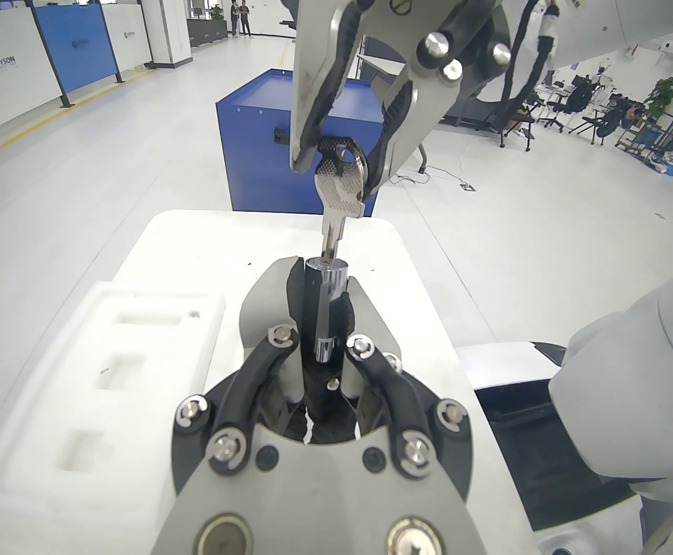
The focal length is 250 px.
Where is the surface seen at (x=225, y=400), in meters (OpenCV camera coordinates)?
(-0.027, 0.033, 0.069)

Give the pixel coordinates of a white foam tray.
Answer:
(79, 368)

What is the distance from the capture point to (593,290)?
1.546 m

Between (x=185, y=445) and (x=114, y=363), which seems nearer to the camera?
(x=185, y=445)

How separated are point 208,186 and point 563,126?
6233mm

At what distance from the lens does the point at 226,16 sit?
16.618 feet

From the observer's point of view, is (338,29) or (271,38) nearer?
(338,29)

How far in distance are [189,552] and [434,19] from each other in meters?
0.172

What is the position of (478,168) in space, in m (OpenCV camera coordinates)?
(1.768, -1.288, 2.771)

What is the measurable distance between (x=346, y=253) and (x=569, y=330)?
1.522 metres

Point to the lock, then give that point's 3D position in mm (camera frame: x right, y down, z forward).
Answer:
[328, 279], at (3, -1, 109)

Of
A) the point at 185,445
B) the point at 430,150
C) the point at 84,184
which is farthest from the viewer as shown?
the point at 430,150

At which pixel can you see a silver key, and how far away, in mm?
(342,192), 98 mm

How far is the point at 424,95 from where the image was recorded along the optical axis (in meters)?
0.092

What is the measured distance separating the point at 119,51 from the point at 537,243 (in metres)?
6.113

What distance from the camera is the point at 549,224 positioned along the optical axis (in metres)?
2.071

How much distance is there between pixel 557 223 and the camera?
2110mm

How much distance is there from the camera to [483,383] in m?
0.654

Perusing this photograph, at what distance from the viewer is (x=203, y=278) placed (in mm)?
473

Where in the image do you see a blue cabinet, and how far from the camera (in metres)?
(273, 147), 0.594 metres

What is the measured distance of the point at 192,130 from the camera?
8.491 ft
